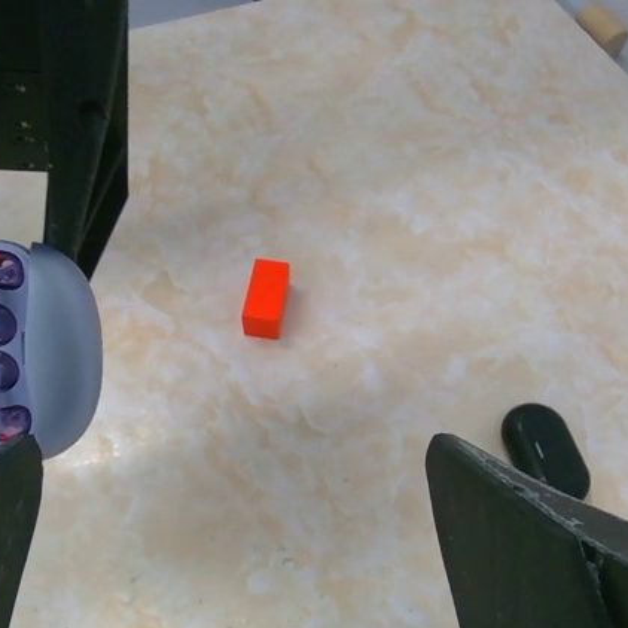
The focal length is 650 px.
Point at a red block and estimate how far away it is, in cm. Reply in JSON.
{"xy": [271, 271], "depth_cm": 44.8}
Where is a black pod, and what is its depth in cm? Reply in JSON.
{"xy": [537, 439], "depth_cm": 38.3}
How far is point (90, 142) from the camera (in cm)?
18.4
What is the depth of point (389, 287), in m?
0.469
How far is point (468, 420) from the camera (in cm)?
41.5
